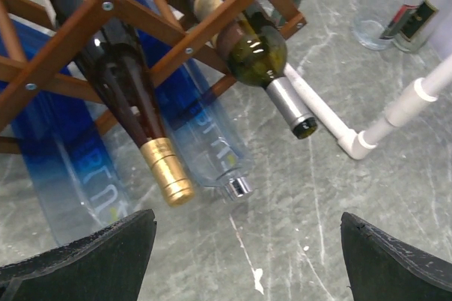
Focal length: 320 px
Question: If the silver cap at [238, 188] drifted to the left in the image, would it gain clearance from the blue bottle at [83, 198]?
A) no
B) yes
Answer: A)

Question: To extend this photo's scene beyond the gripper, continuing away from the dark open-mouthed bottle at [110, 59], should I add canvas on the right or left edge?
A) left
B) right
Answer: B)

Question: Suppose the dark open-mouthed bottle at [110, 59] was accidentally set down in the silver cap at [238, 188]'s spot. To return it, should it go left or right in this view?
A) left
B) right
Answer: A)

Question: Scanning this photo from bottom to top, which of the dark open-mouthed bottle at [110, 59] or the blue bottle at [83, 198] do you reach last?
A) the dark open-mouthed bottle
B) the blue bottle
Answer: A)

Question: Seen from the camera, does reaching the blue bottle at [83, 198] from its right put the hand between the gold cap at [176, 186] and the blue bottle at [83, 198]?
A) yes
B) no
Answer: A)

